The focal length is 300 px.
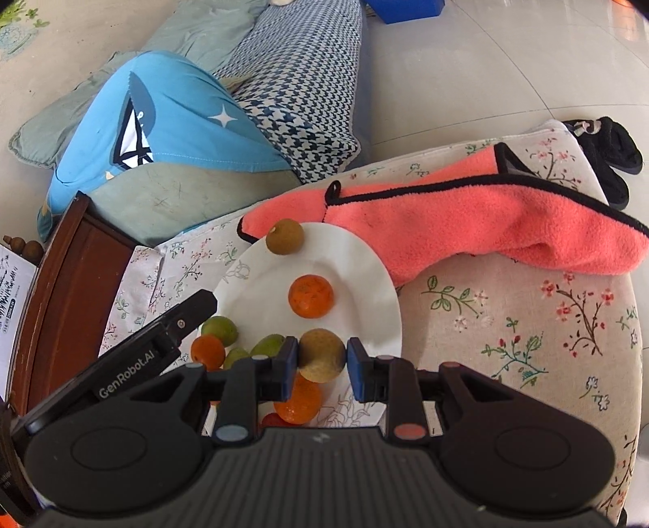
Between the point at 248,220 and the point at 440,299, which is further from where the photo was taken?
the point at 248,220

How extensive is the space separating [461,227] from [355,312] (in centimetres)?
8.8

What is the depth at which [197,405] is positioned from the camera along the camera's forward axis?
7.4 cm

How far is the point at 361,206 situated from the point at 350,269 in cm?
4.6

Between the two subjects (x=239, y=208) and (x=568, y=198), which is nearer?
(x=568, y=198)

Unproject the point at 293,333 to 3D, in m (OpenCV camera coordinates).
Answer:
(-0.020, 0.046, 0.229)

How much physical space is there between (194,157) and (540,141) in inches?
13.55

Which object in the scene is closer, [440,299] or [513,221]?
[513,221]

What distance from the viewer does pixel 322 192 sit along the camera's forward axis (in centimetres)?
26.0

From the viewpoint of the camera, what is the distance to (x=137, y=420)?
0.05 meters

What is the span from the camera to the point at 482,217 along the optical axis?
0.15 meters

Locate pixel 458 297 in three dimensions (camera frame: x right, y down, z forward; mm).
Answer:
(91, 16, 183)

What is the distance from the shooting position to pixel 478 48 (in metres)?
0.74

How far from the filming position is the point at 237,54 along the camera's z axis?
2.518 feet

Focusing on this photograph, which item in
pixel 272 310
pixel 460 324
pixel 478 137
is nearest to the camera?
pixel 460 324

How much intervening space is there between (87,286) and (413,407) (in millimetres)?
499

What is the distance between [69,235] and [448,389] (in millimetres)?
505

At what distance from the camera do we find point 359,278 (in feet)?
0.67

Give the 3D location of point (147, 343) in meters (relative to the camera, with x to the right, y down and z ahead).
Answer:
(-0.076, 0.031, 0.116)

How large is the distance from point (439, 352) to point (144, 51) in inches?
46.28

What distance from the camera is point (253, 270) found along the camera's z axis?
0.901 ft

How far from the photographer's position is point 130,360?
0.10 metres

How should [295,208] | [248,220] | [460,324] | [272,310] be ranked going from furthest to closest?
[248,220] → [295,208] → [272,310] → [460,324]
